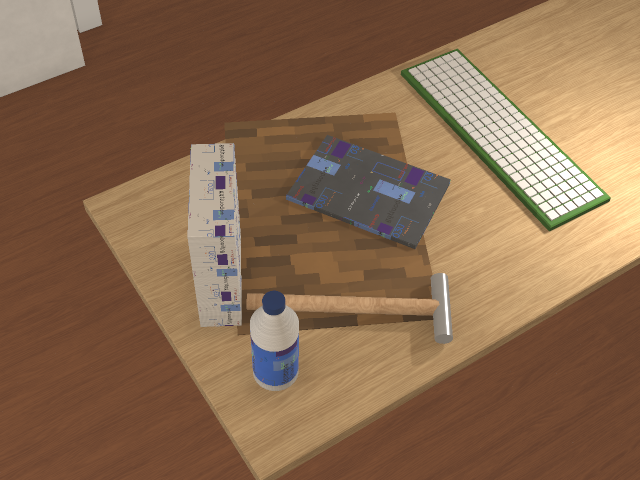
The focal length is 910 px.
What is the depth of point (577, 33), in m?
1.796
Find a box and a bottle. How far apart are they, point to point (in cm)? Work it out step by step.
Box: at (215, 234), depth ~ 118.4 cm
Bottle: at (275, 343), depth ~ 119.1 cm
Offset in the image plane ~ 16.3 cm
Depth offset = 119.1 - 118.4 = 0.7 cm
Distance = sqrt(offset in the image plane**2 + depth offset**2) = sqrt(16.3**2 + 0.7**2) = 16.3 cm
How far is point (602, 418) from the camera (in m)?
2.075
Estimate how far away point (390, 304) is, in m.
1.355
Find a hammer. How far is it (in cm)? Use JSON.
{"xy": [379, 305], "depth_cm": 135.4}
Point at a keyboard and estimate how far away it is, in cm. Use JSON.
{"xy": [506, 139], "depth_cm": 158.6}
